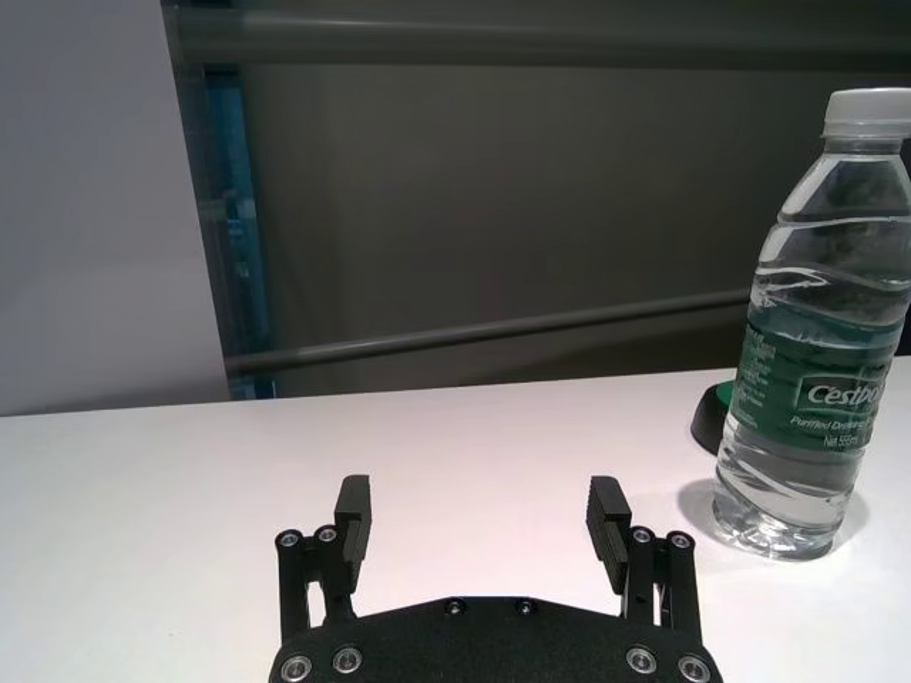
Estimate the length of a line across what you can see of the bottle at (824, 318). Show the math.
Physical span ≈ 22.8 cm
Edges: (764, 555), (883, 89)
Span in the image = √((883 - 764)² + (555 - 89)²) = 481 px
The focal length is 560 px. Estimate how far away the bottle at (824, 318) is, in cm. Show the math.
Depth = focal length · physical span / span in the image = 560 · 22.8 / 481 = 26.5 cm
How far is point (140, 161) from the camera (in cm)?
41.9
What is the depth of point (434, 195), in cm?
87.1
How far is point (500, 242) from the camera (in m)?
0.929
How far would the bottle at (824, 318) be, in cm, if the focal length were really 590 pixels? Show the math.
Depth = focal length · physical span / span in the image = 590 · 22.8 / 481 = 28.0 cm
